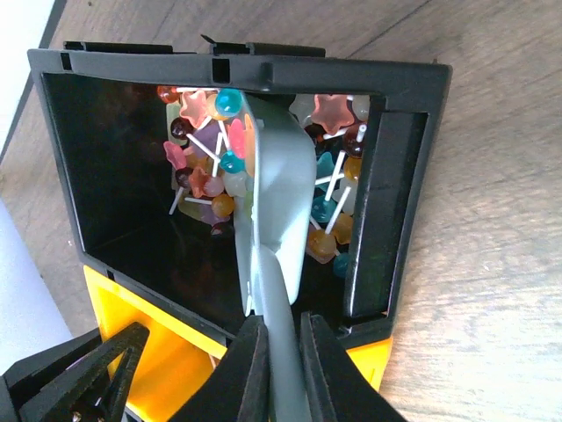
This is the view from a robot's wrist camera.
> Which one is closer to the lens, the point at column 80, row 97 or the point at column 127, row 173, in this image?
The point at column 80, row 97
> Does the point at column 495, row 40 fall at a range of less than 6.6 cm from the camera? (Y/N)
N
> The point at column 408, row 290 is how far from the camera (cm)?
18.1 cm
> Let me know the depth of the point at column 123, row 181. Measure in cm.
20.4 cm
